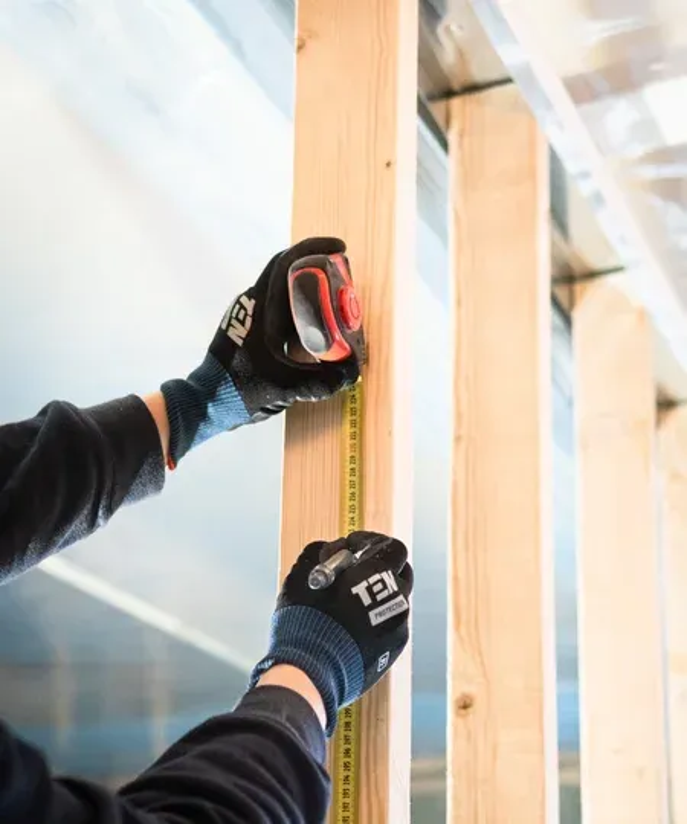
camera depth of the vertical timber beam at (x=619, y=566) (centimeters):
189
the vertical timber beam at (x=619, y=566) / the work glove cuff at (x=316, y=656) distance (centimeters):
91
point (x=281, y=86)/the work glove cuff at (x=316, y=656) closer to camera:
work glove cuff at (x=316, y=656)
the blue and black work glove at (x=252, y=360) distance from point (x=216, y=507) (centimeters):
45
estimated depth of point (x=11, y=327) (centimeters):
134
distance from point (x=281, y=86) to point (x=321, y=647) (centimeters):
64
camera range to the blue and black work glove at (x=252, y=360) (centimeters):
118
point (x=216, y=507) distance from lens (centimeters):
160
